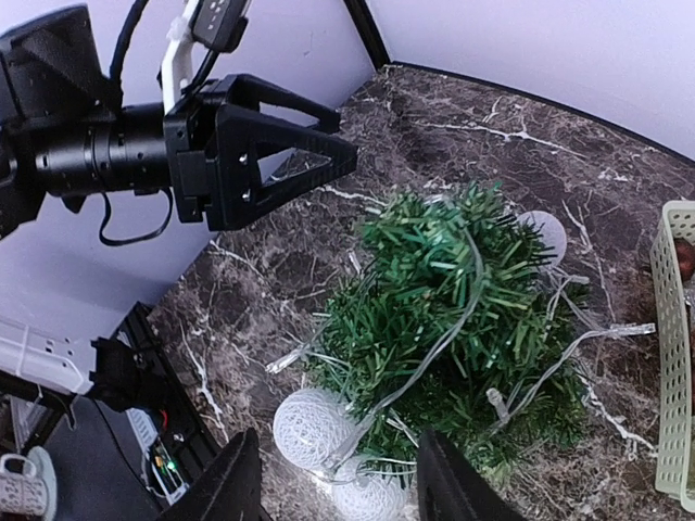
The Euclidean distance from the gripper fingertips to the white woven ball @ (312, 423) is 0.098 m.
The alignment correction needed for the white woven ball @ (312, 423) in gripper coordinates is 0.014 m to the left and 0.070 m down.
